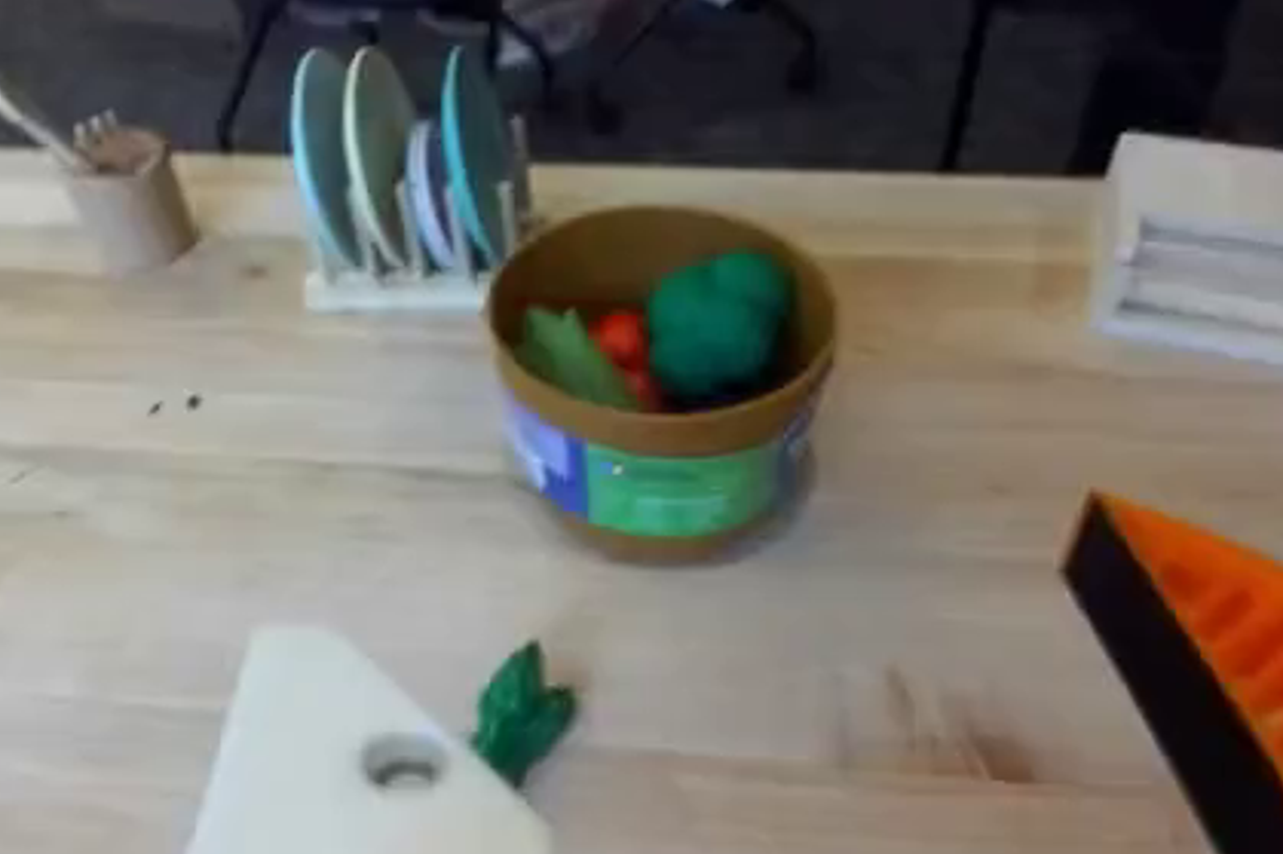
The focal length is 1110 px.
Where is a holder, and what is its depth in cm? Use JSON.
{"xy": [130, 203], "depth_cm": 60.8}
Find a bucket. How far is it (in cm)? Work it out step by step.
Position in the image: (665, 387)
Edges: (661, 212), (661, 561)
Size in pixels = 561 - 212 = 349 px
True size: about 15.4 cm
Distance = focal length * true size / size in pixels = 1110 * 15.4 / 349 = 49.0 cm
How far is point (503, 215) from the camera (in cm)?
56.2
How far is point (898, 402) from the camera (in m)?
0.535
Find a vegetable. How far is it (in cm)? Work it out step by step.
Position in the image: (519, 714)
Edges: (488, 683), (559, 741)
Size in pixels = sqrt((559 - 488)^2 + (741 - 683)^2) = 92 px
True size: about 3.4 cm
Distance = focal length * true size / size in pixels = 1110 * 3.4 / 92 = 41.0 cm
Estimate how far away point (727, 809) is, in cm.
40.0
